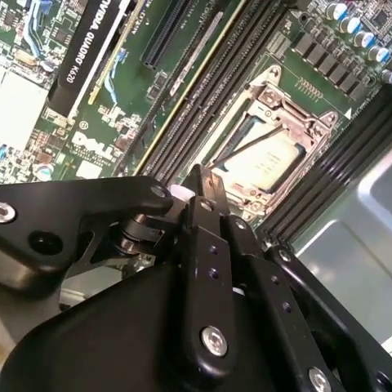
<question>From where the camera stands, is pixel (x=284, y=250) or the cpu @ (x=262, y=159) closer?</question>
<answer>pixel (x=284, y=250)</answer>
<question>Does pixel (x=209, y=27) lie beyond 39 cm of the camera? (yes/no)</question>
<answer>no</answer>
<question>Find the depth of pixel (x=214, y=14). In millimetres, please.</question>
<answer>175 mm</answer>
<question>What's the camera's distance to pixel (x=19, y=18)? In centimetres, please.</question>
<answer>15.8 cm</answer>
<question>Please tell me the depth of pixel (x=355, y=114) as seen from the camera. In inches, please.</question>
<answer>8.9 in</answer>
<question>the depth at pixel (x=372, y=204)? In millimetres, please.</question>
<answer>246 mm</answer>
